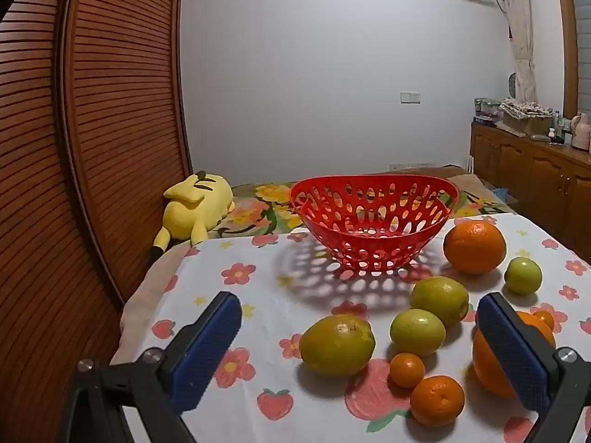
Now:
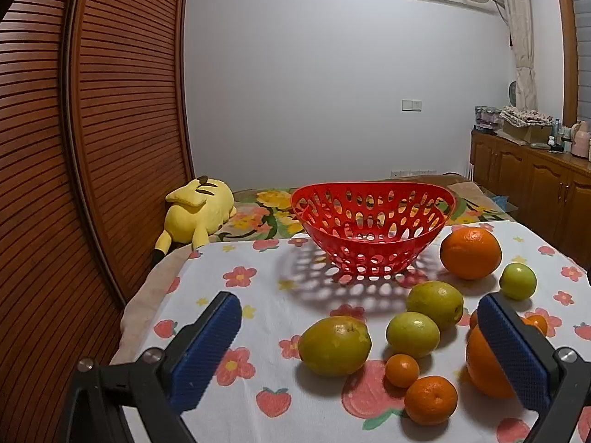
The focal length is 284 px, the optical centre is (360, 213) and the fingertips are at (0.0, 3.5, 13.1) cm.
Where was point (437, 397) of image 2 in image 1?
[443, 397]
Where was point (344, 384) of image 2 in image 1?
[347, 385]
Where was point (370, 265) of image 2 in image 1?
[372, 260]
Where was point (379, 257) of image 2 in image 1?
[381, 251]
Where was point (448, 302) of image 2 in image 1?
[453, 298]
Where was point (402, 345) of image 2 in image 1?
[407, 343]
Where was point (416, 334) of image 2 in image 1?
[420, 332]
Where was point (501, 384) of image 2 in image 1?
[505, 384]
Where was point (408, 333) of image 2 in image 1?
[412, 331]
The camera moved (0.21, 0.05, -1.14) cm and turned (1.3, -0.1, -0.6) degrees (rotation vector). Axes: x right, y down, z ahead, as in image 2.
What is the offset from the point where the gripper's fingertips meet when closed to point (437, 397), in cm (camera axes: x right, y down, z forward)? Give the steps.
Same point in image 1: (443, 397)
Lens distortion: too large to triangulate
Depth ≈ 18.9 cm
Right of the camera ≈ 6.2 cm
Down from the camera ≈ 14.9 cm
Offset = (right, down, depth) - fingertips = (6.2, 14.9, 18.9) - (0.0, 3.5, 13.1) = (6.2, 11.4, 5.8) cm
Between the fingers? no
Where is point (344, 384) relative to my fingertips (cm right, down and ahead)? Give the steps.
Same point in image 1: (347, 385)
Lens distortion: too large to triangulate
Depth ≈ 24.1 cm
Right of the camera ≈ -1.6 cm
Down from the camera ≈ 16.8 cm
Offset = (right, down, depth) - fingertips = (-1.6, 16.8, 24.1) - (0.0, 3.5, 13.1) = (-1.6, 13.3, 11.0) cm
Between the fingers? no
